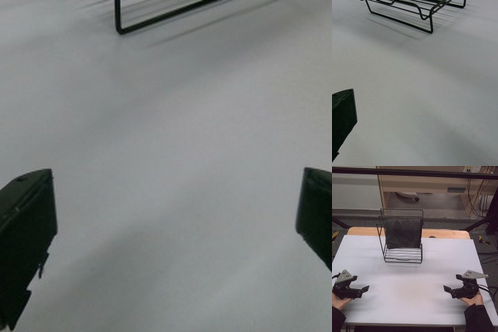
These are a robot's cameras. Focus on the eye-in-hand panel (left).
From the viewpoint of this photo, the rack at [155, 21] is twenty-five centimetres away.
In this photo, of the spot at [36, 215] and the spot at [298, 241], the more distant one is the spot at [298, 241].
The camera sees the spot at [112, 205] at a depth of fifteen centimetres.
